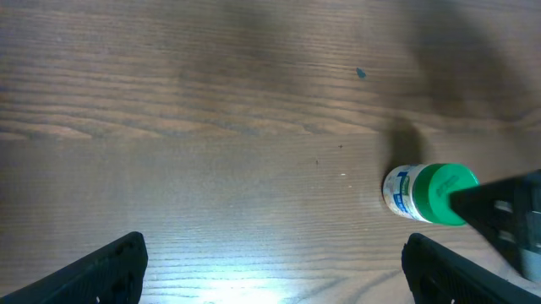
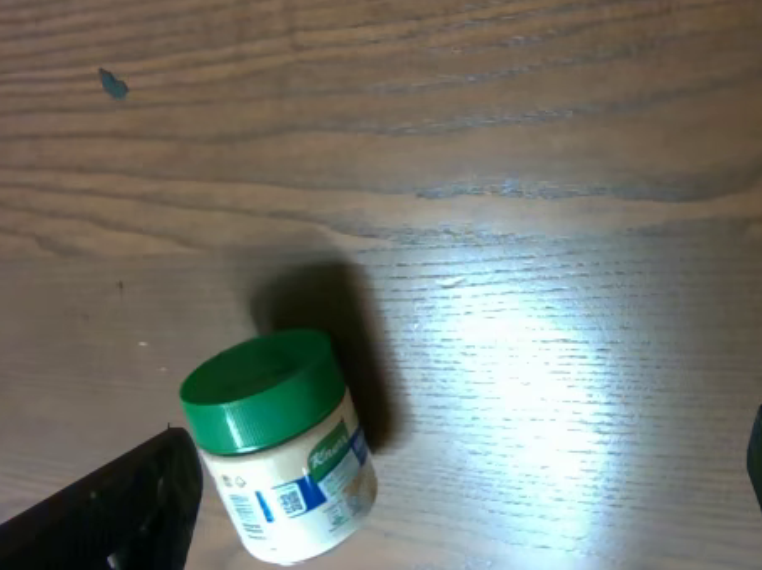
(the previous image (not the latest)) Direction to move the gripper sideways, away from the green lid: left.
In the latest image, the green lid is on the left.
